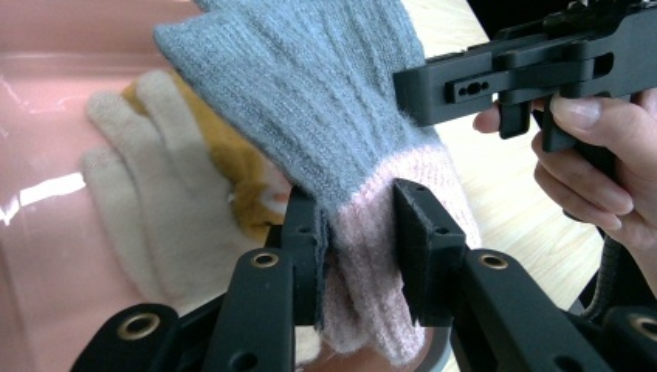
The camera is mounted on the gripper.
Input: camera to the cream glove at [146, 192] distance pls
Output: Roughly 176mm.
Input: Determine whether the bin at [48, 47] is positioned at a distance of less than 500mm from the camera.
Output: Yep.
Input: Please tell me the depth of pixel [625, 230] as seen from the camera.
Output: Roughly 182mm.
